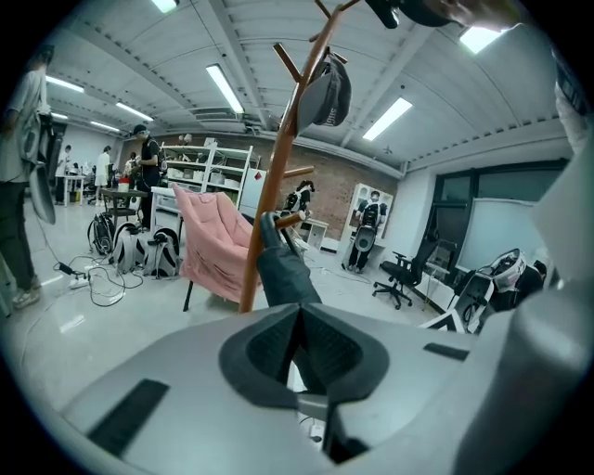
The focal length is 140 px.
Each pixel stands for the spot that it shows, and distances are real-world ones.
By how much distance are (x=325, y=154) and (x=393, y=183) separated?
198.6cm

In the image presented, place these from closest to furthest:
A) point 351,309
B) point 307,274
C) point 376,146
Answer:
point 307,274 → point 351,309 → point 376,146

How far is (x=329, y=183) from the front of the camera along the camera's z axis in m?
3.281

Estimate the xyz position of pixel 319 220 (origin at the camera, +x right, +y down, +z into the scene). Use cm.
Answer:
(53.4, -40.9, 346.1)

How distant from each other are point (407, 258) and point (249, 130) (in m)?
4.612

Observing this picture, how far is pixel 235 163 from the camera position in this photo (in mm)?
3158

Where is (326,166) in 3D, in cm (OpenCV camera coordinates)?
(68.4, -173.0, 320.1)

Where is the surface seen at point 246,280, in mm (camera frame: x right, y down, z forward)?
(-108, 91, 273)

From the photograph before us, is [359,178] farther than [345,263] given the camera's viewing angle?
Yes

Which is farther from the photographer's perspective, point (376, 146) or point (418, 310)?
point (376, 146)

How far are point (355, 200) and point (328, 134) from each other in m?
1.717

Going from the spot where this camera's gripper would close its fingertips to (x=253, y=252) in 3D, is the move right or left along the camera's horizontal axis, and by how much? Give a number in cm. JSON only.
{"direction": "left", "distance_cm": 9.3}

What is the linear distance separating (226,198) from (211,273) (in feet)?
2.354

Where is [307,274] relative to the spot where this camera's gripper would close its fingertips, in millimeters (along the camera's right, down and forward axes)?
(4, -6, 61)

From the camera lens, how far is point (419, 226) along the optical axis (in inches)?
91.13

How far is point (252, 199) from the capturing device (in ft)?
9.209

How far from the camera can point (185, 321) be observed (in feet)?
2.234

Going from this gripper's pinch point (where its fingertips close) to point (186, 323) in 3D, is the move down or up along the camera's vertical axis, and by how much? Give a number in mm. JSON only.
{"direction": "down", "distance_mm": 506}

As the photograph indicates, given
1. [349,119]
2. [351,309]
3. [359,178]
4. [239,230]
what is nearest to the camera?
[239,230]

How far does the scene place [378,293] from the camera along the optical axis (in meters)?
1.797

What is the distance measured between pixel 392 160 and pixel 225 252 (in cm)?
416.0

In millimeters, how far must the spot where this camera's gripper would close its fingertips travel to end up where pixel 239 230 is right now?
1153

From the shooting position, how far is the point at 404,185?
2.958m

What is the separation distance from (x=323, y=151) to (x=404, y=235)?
272.8cm

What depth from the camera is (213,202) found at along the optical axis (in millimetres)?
1009

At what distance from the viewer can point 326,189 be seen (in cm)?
331.4
